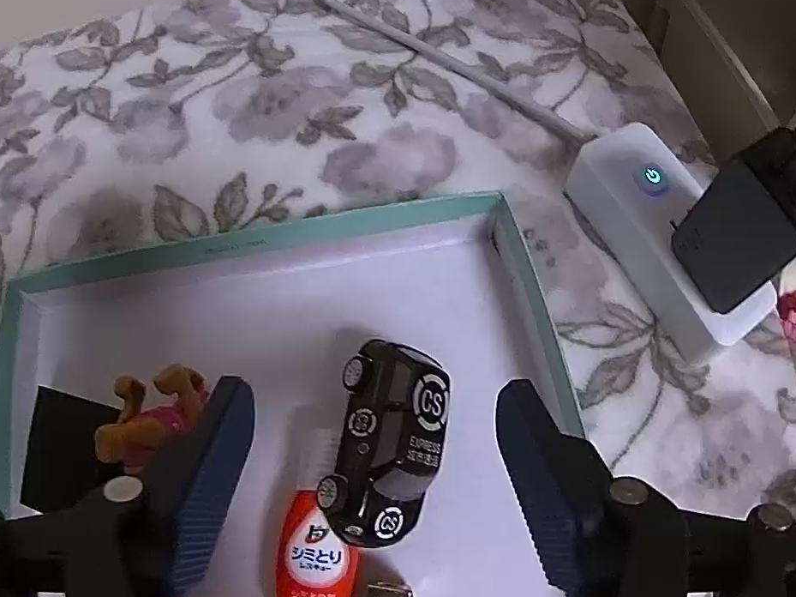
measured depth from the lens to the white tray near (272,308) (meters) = 0.225
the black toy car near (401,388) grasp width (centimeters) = 3.4
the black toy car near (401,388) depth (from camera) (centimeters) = 16.9
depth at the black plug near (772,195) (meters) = 0.136
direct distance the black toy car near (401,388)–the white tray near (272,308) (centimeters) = 7.9
